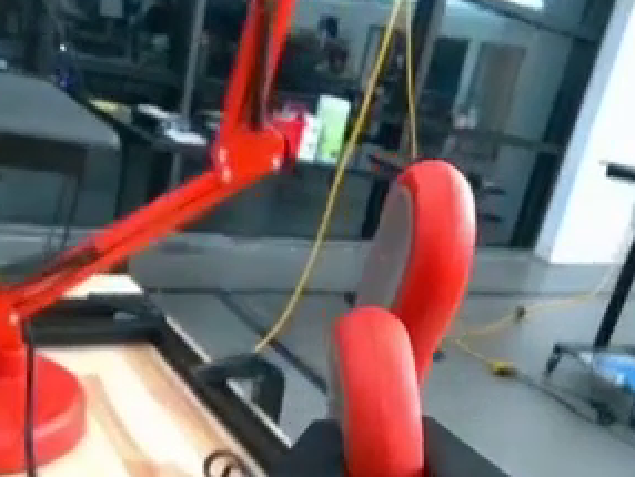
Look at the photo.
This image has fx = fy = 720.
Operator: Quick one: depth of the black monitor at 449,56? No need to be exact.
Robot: 480cm from the camera.
